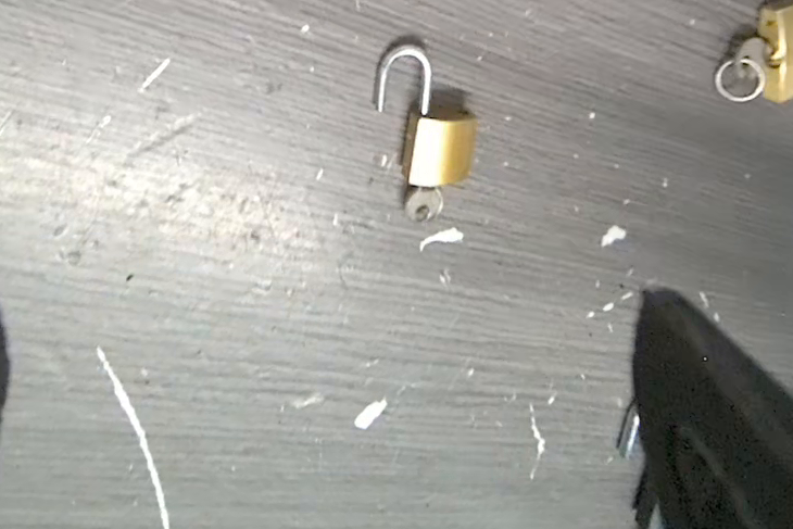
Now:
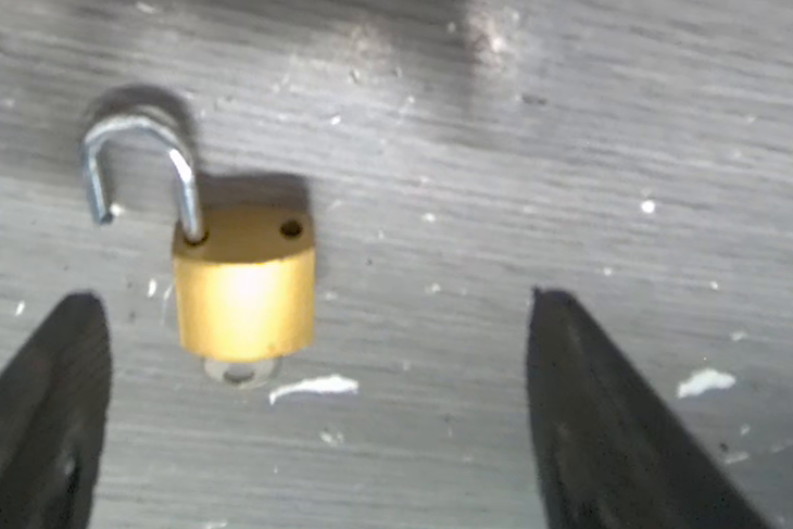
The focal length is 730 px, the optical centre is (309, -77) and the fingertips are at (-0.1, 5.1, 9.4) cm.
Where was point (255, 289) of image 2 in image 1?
[443, 137]
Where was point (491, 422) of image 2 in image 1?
[519, 265]
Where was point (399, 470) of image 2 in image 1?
[472, 308]
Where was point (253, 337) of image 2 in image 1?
[438, 170]
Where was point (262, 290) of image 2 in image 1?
[446, 138]
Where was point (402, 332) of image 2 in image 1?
[487, 196]
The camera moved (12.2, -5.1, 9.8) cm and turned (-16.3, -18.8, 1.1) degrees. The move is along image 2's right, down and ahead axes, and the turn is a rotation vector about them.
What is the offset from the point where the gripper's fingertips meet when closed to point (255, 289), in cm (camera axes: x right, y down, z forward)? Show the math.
In image 1: (443, 137)
Lens distortion: small
With the camera's turn undone = (443, 137) rotated by (16.3, 18.8, -1.1) degrees = (708, -71)
Parallax in x = 708 - 255 = 453 px
Pixels from centre = 708 - 309 = 399 px
Depth = (focal length · move right - pixels from centre · move ahead) / parallax = (730 · 12.2 - 399 · 9.8) / 453 = (8906 - 3910.2) / 453 = 4995.8 / 453 = 11.0 cm
Right of the camera ≈ -0.8 cm
Down from the camera ≈ 5.2 cm
Offset = (right, down, depth) - fingertips = (-0.8, 5.2, 11.0) - (-0.1, 5.1, 9.4) = (-0.7, 0.1, 1.6) cm
Is that point where the fingertips would close? maybe
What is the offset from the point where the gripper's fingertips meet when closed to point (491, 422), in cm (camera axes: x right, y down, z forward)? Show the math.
In image 1: (519, 265)
Lens distortion: small
With the camera's turn undone = (519, 265) rotated by (16.3, 18.8, -1.1) degrees = (787, 62)
Parallax in y = 62 - 422 = -360 px
Pixels from centre = 62 - (-77) = 139 px
Depth = (focal length · move down - pixels from centre · move ahead) / parallax = (730 · (-5.1) - 139 · 9.8) / (-360) = (-3723 - 1362.2) / (-360) = -5085.2 / (-360) = 14.1 cm
Right of the camera ≈ 3.5 cm
Down from the camera ≈ 9.0 cm
Offset = (right, down, depth) - fingertips = (3.5, 9.0, 14.1) - (-0.1, 5.1, 9.4) = (3.6, 3.9, 4.7) cm
Is that point where the fingertips would close? no
